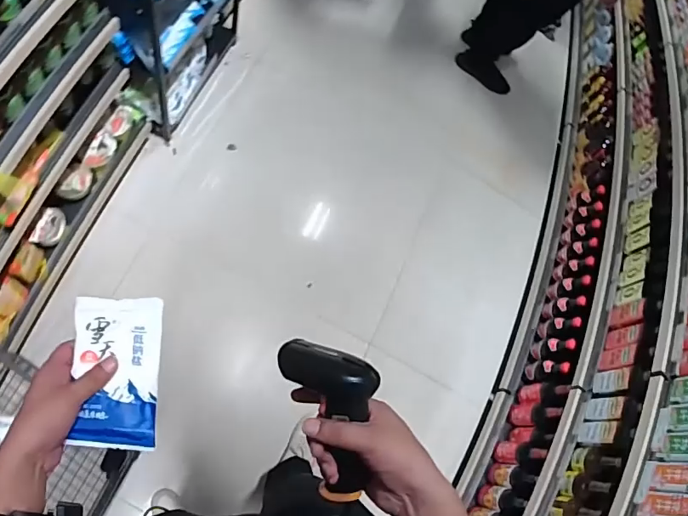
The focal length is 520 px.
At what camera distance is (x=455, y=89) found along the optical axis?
7.262 ft

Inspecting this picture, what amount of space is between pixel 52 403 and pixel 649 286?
4.941ft

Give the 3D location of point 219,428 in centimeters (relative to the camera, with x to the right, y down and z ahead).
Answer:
(-38.4, 54.6, 157.1)

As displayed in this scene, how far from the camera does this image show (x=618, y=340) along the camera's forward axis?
1.36 metres

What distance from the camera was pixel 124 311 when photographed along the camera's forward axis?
543 mm

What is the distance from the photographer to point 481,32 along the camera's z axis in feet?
7.40

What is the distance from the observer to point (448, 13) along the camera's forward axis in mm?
2414

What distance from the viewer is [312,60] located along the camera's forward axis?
205.5cm

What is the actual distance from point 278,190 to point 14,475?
1.60 meters

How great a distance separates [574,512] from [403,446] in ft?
3.15

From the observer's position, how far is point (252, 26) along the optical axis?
6.625ft

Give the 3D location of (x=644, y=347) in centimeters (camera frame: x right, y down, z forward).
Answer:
(83.9, 20.3, 123.5)

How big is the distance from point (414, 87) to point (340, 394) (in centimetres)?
190.1

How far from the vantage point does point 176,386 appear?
1.56m

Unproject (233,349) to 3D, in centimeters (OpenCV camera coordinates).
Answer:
(-36.1, 30.0, 167.2)

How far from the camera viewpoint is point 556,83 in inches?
100.34
